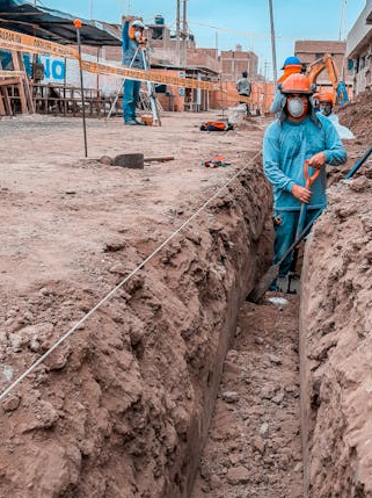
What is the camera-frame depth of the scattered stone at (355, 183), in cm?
585.9
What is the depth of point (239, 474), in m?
3.410
